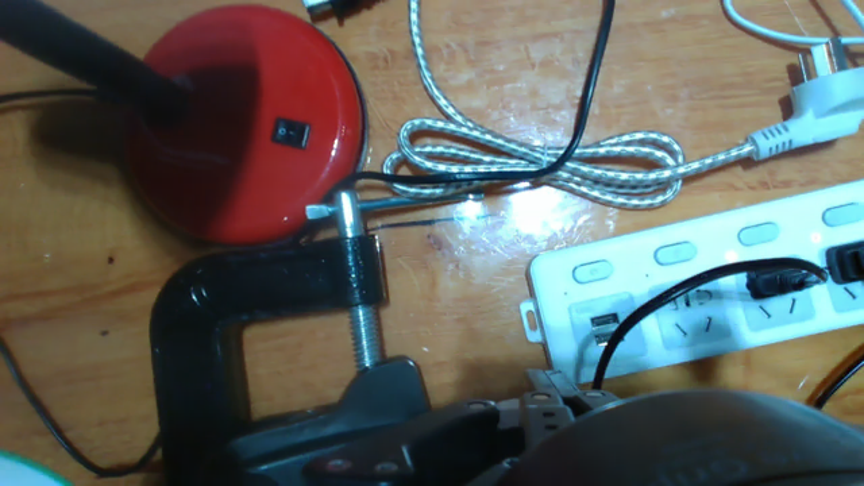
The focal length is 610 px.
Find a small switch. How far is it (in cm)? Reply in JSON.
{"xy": [289, 130], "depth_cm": 34.0}
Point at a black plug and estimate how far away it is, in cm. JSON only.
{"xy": [778, 282], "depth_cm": 30.4}
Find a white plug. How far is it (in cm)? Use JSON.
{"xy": [826, 119], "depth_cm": 31.3}
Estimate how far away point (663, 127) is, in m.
0.347
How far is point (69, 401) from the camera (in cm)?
37.3
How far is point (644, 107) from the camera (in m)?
0.348
